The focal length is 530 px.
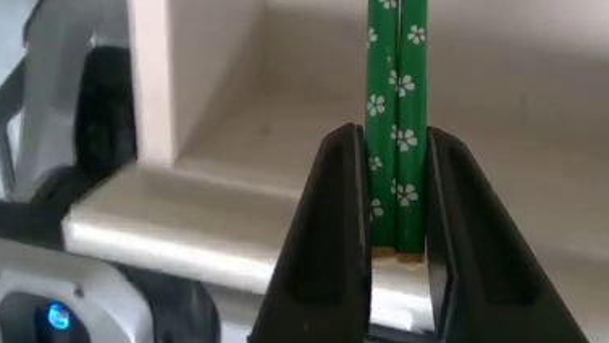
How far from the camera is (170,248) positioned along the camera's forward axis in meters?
0.232

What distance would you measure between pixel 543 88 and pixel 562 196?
0.306ft

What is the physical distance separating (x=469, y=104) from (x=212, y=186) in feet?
0.605

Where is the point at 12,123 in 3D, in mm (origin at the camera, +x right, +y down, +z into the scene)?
(-343, -57, 653)

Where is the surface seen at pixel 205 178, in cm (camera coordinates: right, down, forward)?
(-4.8, 0.3, 26.6)

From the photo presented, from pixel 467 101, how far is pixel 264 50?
0.468 feet

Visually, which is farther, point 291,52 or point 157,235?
point 291,52

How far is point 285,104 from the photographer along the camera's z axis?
0.353 m

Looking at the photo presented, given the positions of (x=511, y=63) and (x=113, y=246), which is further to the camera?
(x=511, y=63)

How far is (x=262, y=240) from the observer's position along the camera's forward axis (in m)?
0.228

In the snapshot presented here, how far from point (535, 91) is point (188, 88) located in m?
0.219

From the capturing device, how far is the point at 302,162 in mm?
279

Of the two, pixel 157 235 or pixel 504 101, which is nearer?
pixel 157 235

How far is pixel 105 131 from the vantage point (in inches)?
24.50

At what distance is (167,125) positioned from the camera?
25.7 centimetres

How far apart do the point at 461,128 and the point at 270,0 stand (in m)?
0.154

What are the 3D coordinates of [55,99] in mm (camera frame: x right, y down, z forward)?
(-261, -77, 581)

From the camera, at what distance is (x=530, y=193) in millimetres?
267

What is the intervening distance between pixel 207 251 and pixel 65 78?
421 mm

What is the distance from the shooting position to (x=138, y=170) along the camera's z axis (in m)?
0.269

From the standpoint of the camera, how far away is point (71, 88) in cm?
57.5
